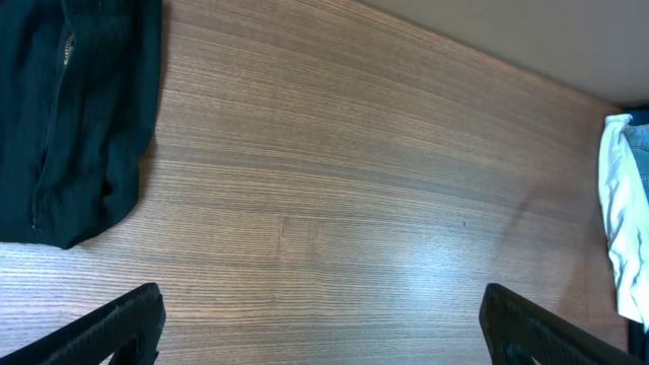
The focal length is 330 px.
Q: Tell me the distance between the spot at pixel [362, 322] and the spot at pixel [562, 38]. In centimetres, please. Round it.
A: 46cm
Q: What distance separates the spot at pixel [450, 106] from the camera, in centimetres? Round it.
A: 44cm
Q: Camera distance of the spot at pixel [53, 287], in centimetres? Round it.
A: 25cm
Q: whether the spot at pixel [562, 38] is farther from the viewer than the spot at pixel [362, 322]
Write 1 for yes and 0 for no.
A: 1
Q: Camera distance of the spot at pixel [214, 284], in centimetres? Round it.
A: 29cm
Q: depth from camera for the spot at pixel [457, 173]
In centimetres, please. Round it.
A: 43cm
Q: What's the 3D distance the spot at pixel [450, 106] to the spot at pixel [53, 287], in centimetres? Round it.
A: 46cm
Q: Estimate the distance between the camera and the spot at pixel [210, 178]. In centimetres, please. Round it.
A: 31cm
